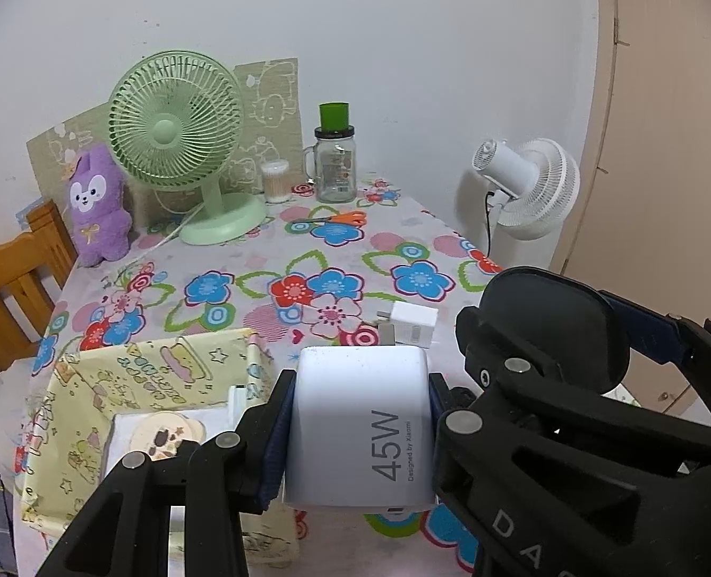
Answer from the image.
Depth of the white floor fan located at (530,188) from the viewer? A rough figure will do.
Approx. 70 centimetres
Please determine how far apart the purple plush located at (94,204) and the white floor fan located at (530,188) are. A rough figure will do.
Approx. 95 centimetres
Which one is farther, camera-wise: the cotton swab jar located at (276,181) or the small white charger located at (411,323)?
The cotton swab jar
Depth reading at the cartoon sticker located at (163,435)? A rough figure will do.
Approx. 23 centimetres
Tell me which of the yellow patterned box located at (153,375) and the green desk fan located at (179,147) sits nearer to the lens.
The yellow patterned box
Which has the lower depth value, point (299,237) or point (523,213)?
Point (299,237)
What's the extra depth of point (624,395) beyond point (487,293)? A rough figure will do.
Approx. 14 centimetres
